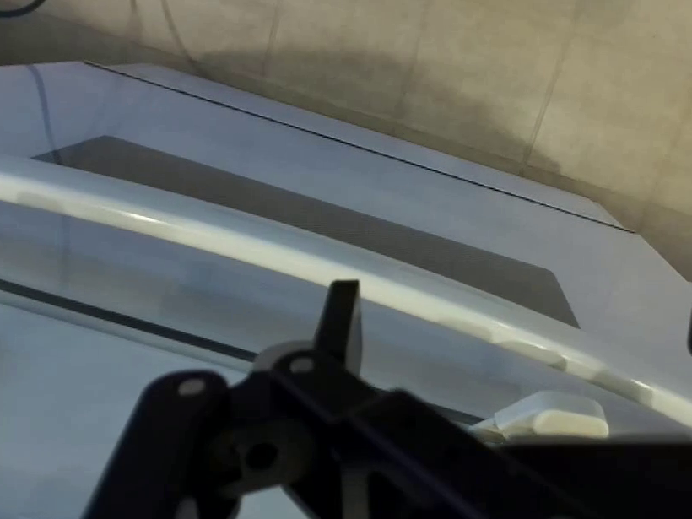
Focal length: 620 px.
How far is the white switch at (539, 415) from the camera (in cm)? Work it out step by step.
Real span: about 4.7 cm
Opposite edges: (490, 417), (605, 413)
Apparent span = sqrt((605 - 490)^2 + (417 - 413)^2) = 115 px
Depth = focal length * real span / apparent span = 620 * 4.7 / 115 = 25.3 cm
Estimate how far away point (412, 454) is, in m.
0.085
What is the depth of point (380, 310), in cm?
37.0
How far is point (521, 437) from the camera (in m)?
0.257
